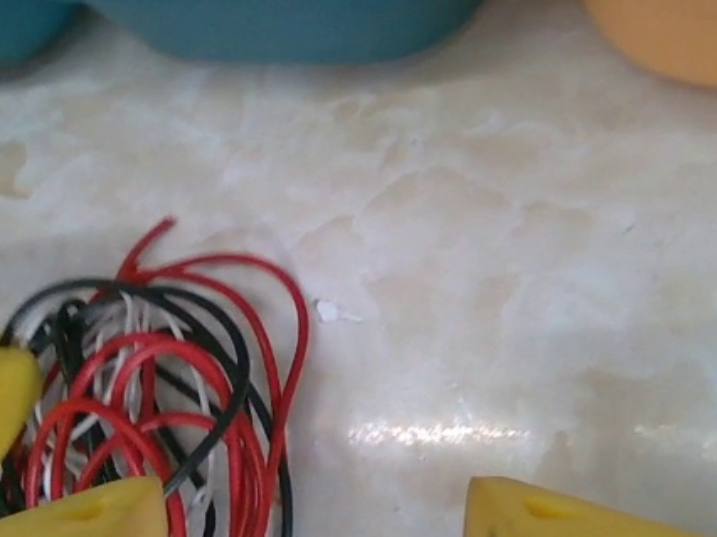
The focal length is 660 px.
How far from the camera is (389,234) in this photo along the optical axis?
0.205 metres

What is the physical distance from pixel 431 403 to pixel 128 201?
0.428 ft

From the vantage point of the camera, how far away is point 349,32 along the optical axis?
191mm

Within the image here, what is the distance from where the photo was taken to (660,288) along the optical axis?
18.0 centimetres

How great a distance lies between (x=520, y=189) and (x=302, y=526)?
0.117 meters

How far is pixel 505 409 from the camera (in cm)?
18.5

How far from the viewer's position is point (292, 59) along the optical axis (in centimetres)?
21.6

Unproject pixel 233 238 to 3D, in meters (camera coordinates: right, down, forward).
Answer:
(-0.042, -0.010, 0.221)

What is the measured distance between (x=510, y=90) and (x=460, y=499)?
12.0 centimetres

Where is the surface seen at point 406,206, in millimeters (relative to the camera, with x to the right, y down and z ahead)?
(15, -19, 206)

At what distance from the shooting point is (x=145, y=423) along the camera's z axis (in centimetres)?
18.7

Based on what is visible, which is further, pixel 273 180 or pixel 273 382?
pixel 273 180

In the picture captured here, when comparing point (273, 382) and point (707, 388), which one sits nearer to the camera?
point (707, 388)

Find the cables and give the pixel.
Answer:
[177, 388]

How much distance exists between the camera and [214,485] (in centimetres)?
19.6

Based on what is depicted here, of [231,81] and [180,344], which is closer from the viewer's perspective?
[180,344]

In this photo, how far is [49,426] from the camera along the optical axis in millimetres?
181

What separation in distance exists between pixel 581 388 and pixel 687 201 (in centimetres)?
5.8
